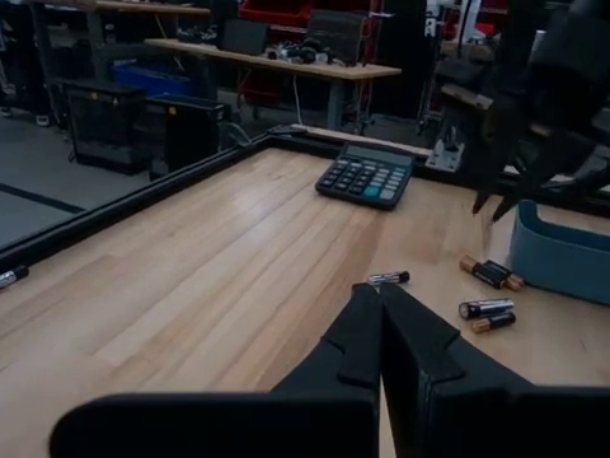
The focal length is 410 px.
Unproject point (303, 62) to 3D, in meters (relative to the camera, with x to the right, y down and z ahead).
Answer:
(-0.007, -1.070, 2.665)

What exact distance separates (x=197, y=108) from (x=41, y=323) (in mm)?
2289

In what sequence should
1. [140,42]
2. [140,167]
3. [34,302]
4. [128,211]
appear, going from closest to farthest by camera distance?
[34,302] → [128,211] → [140,167] → [140,42]

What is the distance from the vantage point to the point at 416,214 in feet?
1.785

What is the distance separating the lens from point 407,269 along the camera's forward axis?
1.387 ft

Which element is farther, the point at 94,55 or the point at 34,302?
the point at 94,55

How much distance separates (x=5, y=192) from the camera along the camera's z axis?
248.9 centimetres

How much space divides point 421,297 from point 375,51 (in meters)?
3.270

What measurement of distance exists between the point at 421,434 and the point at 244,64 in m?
2.960

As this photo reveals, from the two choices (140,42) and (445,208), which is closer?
(445,208)

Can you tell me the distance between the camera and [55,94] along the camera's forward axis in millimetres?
3547

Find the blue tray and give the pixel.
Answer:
(599, 261)

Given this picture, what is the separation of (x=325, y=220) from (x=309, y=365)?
445 mm

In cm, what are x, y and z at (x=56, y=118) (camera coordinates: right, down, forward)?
(-211.0, -93.7, 364.1)

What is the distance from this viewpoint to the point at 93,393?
26.9 centimetres

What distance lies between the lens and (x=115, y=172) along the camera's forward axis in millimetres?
2858

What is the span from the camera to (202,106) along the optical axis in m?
2.450

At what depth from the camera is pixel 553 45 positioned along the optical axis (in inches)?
10.15
